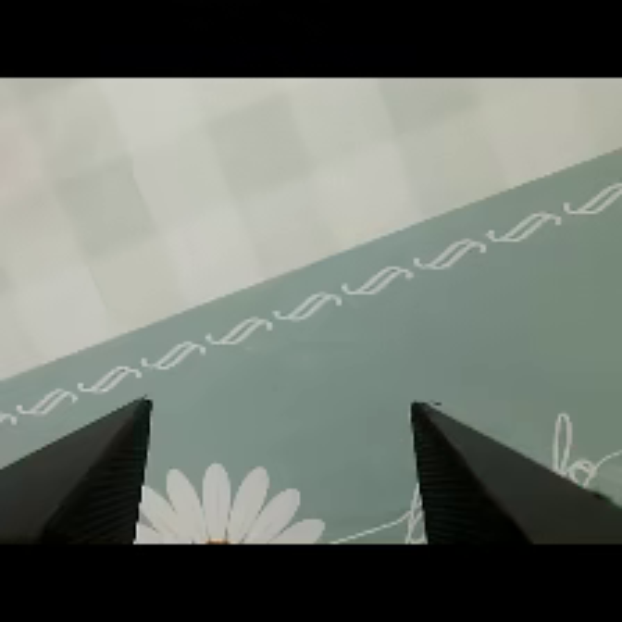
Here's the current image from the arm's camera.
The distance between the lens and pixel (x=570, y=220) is 30.2 centimetres.
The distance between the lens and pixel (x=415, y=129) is 30.1 centimetres.
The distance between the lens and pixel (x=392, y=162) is 30.4 centimetres.
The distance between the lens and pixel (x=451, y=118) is 29.9 centimetres.
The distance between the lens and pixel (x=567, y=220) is 30.2 centimetres.
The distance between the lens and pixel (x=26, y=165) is 31.7 centimetres.
